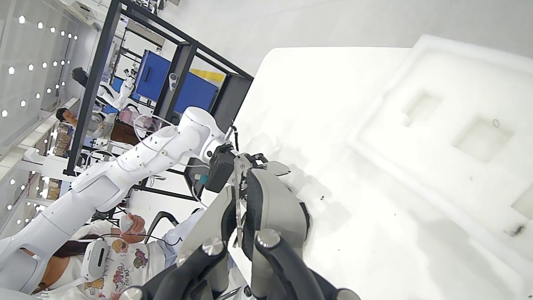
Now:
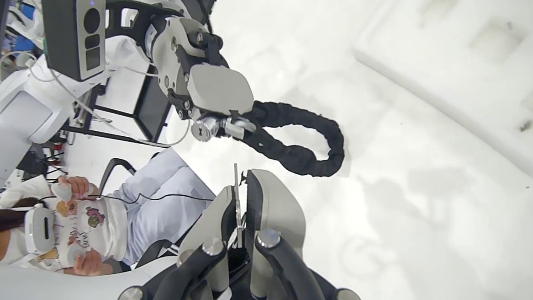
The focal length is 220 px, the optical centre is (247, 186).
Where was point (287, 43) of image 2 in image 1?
[298, 130]
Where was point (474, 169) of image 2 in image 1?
[468, 270]
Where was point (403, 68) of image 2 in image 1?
[389, 164]
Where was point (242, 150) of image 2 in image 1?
hidden
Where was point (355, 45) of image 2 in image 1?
[347, 140]
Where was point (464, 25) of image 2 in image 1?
[448, 124]
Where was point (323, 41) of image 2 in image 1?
[327, 131]
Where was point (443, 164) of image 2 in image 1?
[435, 261]
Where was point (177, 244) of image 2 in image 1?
hidden
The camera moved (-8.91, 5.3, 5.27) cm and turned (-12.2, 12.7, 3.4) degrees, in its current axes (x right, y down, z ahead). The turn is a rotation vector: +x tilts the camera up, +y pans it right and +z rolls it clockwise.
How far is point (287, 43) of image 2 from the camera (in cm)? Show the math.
Match in image 1: (298, 130)
Lens distortion: small
With the camera's turn undone = (298, 130) rotated by (12.2, -12.7, -3.4) degrees = (245, 77)
Disparity in x = 245 - 287 = -42 px
Pixels from centre = 245 - 247 = -2 px
Depth = (focal length * move right - pixels from centre * move ahead) / disparity = (220 * (-8.91) - (-2) * 5.27) / (-42) = (-1960.2 - (-10.54)) / (-42) = -1949.66 / (-42) = 46.4 cm
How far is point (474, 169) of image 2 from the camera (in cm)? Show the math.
Match in image 1: (468, 270)
Lens distortion: too large to triangulate
Estimated depth ≈ 27.6 cm
